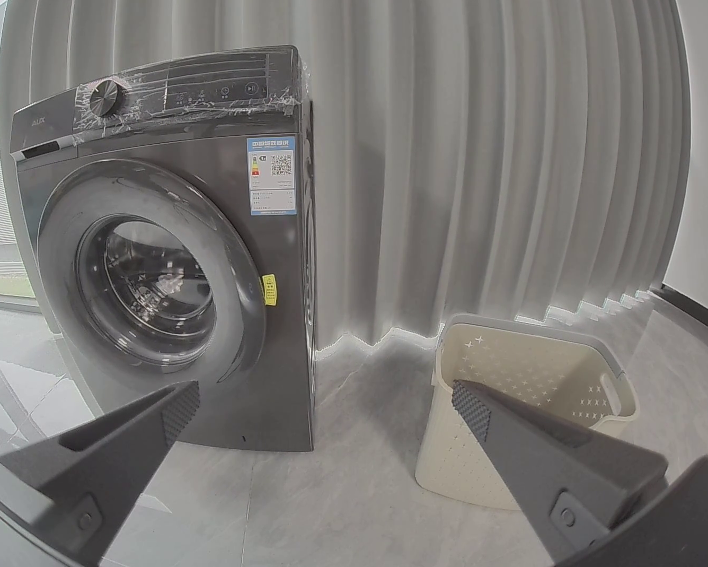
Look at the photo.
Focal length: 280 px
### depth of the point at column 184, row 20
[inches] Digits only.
19.0

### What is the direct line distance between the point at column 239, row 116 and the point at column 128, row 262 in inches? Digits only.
14.6

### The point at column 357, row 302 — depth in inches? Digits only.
39.2

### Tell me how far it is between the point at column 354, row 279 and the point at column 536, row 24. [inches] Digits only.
43.9

